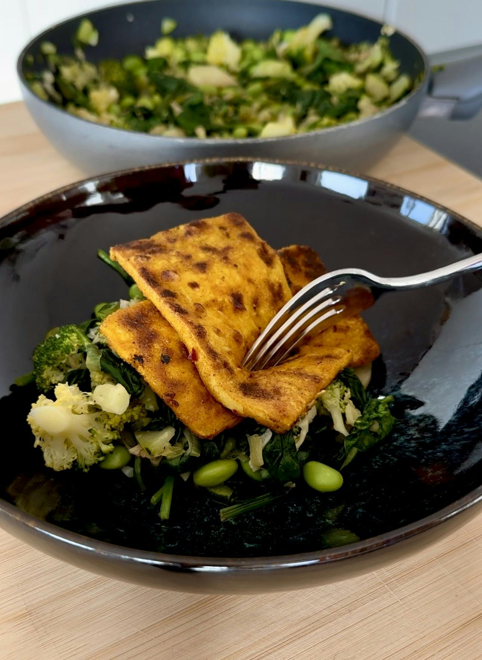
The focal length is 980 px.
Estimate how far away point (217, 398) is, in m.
0.362
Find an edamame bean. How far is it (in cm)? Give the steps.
Pixel: (215, 473)
Endpoints: (194, 481), (237, 462)
Apparent size = √((237 − 194)² + (481 − 462)²) = 47 px
Actual size ≈ 1.7 cm
Distance from the camera = focal length × actual size / apparent size = 980 × 1.7 / 47 = 35.4 cm
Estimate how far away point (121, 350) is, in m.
0.364
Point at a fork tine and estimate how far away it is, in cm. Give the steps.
Pixel: (284, 318)
Endpoints: (241, 363), (330, 286)
Apparent size = √((330 − 241)² + (363 − 286)²) = 118 px
Actual size ≈ 4.7 cm
Distance from the camera = focal length × actual size / apparent size = 980 × 4.7 / 118 = 39.0 cm
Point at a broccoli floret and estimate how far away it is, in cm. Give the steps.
Pixel: (77, 427)
Endpoints: (32, 430), (148, 421)
Apparent size = √((148 − 32)² + (430 − 421)²) = 116 px
Actual size ≈ 4.3 cm
Distance from the camera = focal length × actual size / apparent size = 980 × 4.3 / 116 = 36.3 cm
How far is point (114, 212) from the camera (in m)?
0.439
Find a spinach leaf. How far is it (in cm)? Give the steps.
Pixel: (368, 429)
Endpoints: (340, 468), (392, 396)
Apparent size = √((392 − 340)² + (468 − 396)²) = 89 px
Actual size ≈ 3.4 cm
Distance from the camera = focal length × actual size / apparent size = 980 × 3.4 / 89 = 37.4 cm
